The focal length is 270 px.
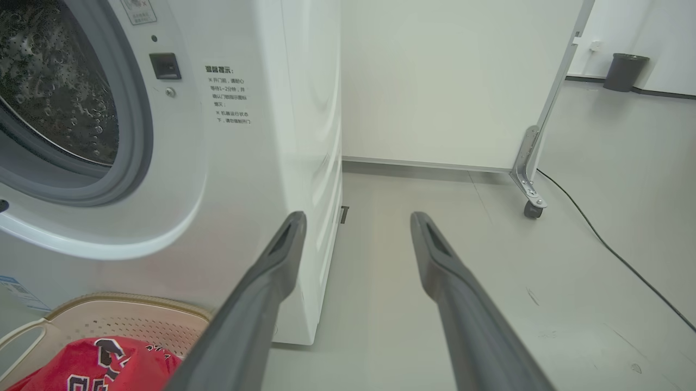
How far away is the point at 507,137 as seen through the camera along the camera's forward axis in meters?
0.818

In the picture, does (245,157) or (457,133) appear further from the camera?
(457,133)

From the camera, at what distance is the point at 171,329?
0.419 metres

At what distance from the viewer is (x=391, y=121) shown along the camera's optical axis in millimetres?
838

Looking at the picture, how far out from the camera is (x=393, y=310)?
1.829ft

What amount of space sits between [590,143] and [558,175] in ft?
1.664

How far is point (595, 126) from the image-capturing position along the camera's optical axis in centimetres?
147.3

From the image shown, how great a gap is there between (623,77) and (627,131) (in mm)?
1815

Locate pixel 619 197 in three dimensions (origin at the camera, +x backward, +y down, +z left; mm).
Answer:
(-884, -65, -946)

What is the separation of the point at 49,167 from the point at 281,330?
0.403 meters

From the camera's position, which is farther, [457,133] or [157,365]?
[457,133]

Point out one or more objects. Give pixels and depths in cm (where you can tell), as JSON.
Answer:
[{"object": "caster", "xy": [535, 208], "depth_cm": 76.7}, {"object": "black cable", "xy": [614, 250]}, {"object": "dark bin", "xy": [625, 71], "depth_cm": 243.4}]

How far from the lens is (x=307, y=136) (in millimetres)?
337

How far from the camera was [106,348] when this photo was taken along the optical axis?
33.0 cm

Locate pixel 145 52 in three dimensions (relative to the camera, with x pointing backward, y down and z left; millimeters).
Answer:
(-214, -137, 168)

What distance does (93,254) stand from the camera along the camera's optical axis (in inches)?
13.85

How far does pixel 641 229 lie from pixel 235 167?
43.27 inches
